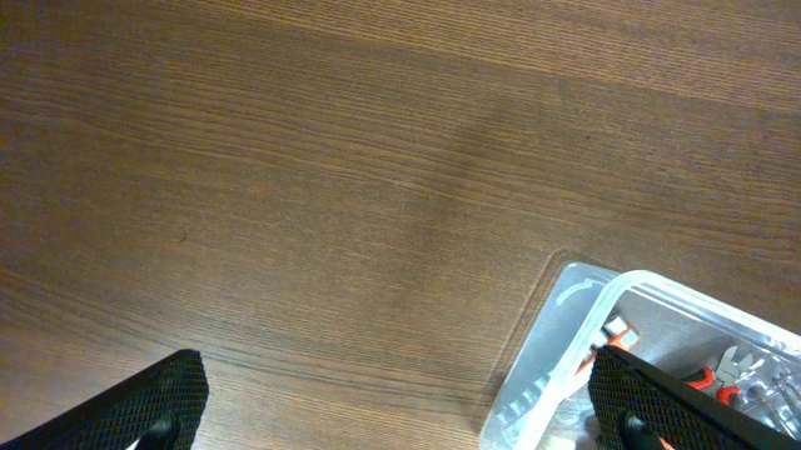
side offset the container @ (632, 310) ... Right: 6.9 inches
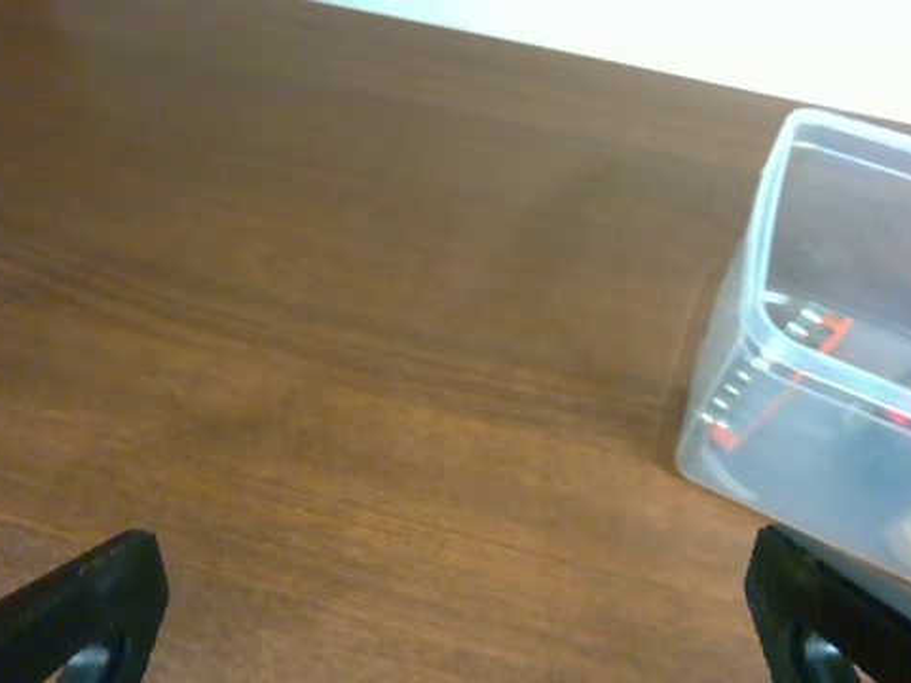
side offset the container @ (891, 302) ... Right: 9.6 inches
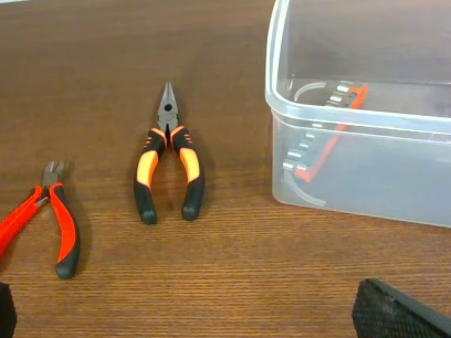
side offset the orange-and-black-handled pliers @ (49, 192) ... Left: 4.3 inches
